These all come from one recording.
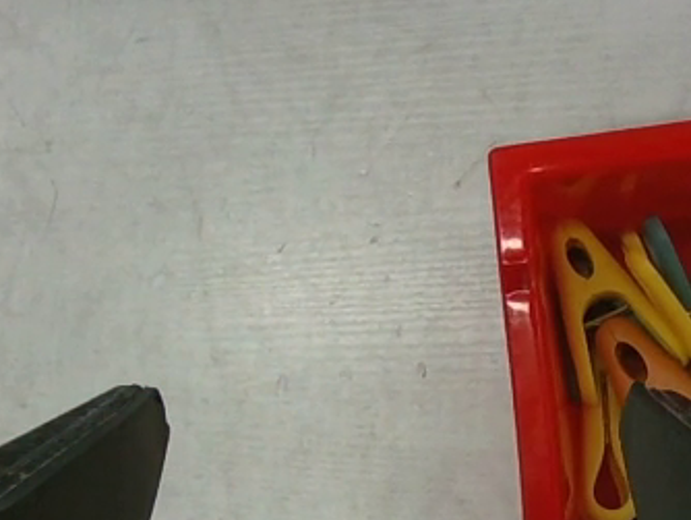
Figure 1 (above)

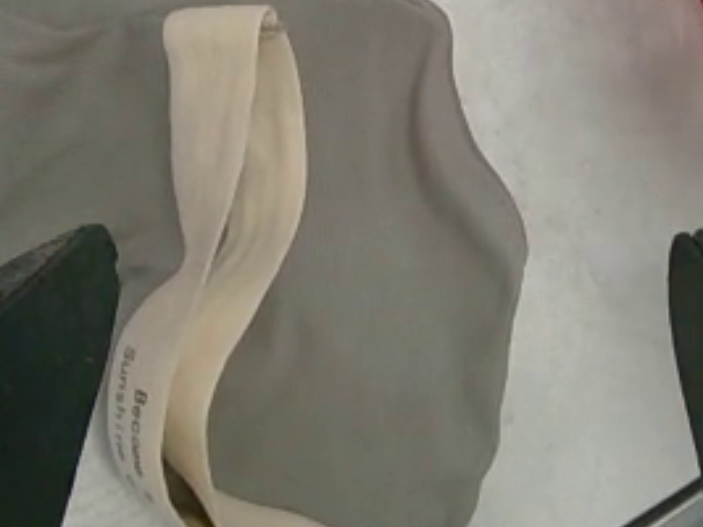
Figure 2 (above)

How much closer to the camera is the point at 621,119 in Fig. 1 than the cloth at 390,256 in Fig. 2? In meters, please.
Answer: 0.098 m
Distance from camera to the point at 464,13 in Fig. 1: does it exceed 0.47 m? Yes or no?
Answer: no
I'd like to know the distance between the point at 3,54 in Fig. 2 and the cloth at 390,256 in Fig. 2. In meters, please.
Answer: 0.150 m
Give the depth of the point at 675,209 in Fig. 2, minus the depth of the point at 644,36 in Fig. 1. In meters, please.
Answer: 0.162 m
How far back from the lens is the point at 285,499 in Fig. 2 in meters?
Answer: 0.363 m
